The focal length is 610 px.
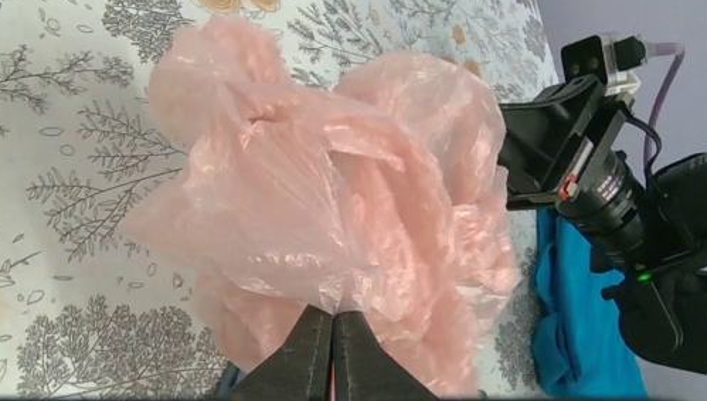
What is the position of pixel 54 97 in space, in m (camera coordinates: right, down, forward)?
(-0.149, -0.051, 0.303)

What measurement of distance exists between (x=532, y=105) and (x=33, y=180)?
0.307 meters

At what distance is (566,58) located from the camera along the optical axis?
486mm

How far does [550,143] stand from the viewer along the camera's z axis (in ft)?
1.371

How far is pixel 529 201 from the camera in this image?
0.422 metres

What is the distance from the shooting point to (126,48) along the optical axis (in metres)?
0.339

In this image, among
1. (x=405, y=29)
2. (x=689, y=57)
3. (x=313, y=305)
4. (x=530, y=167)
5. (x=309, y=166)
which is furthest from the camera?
(x=689, y=57)

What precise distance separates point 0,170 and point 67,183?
3.0 centimetres

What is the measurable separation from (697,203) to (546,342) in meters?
0.205

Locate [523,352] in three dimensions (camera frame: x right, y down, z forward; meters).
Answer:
(0.157, 0.140, 0.556)

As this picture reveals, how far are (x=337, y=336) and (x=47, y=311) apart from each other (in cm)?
21.0

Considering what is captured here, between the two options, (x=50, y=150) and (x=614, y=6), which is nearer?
(x=50, y=150)

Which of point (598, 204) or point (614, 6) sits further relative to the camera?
point (614, 6)

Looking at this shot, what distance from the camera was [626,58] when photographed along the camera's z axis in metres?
0.453

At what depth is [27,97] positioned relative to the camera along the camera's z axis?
293 millimetres

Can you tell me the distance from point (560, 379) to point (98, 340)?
1.412 feet

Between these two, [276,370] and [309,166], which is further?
[309,166]

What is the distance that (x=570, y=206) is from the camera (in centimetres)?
43.6

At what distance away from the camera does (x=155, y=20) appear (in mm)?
357

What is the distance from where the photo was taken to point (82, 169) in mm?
303

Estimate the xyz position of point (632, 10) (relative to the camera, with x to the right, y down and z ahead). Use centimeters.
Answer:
(34.8, -23.6, 77.0)

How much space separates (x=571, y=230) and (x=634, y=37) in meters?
0.232

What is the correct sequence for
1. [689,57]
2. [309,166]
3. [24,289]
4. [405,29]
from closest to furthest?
[309,166] → [24,289] → [405,29] → [689,57]
